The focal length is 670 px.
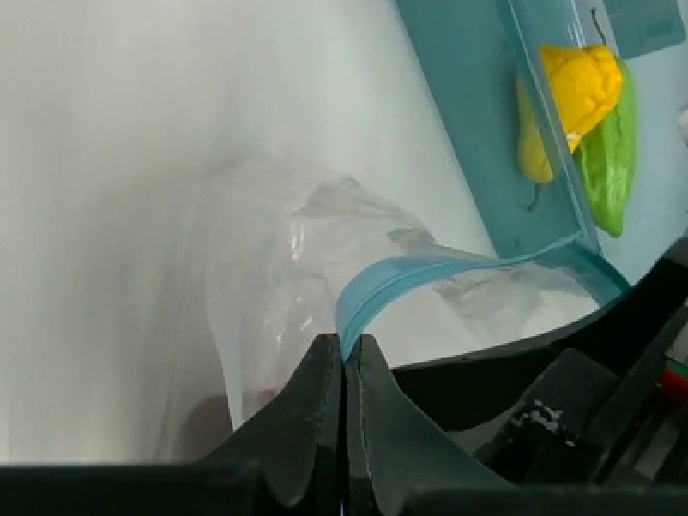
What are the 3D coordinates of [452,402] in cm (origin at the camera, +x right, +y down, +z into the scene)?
(3.2, 4.3, 19.9)

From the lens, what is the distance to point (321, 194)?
32.6 cm

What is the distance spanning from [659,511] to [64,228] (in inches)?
9.56

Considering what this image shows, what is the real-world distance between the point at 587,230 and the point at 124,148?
23.1 cm

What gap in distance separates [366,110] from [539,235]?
4.89 inches

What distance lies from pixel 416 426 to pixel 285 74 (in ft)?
0.838

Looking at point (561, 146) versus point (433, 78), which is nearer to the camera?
point (561, 146)

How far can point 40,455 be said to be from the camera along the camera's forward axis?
0.235m

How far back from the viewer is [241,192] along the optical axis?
29.9cm

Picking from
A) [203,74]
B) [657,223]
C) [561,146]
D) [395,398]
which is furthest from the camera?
[657,223]

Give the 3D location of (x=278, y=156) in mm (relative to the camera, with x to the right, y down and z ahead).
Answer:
(-31, -47, 314)

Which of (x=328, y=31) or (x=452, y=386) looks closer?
(x=452, y=386)

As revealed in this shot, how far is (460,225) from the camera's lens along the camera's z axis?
1.350ft

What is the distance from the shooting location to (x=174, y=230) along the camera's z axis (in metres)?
0.275

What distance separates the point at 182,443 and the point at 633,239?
0.373 meters

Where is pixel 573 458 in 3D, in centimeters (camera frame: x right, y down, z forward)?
(4.1, 3.6, 11.9)

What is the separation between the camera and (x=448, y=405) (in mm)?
199

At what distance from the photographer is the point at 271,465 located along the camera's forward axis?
0.078 meters

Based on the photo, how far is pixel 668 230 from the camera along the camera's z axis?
1.659 ft

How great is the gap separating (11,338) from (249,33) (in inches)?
6.56

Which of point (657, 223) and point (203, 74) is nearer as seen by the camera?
point (203, 74)

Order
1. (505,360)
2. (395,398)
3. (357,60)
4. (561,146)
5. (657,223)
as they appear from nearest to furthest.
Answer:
1. (395,398)
2. (505,360)
3. (561,146)
4. (357,60)
5. (657,223)

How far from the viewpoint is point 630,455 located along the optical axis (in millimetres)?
132
